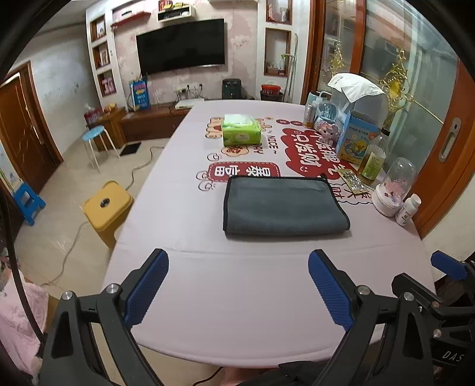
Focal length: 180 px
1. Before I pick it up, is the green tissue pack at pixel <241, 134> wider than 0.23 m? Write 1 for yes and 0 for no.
0
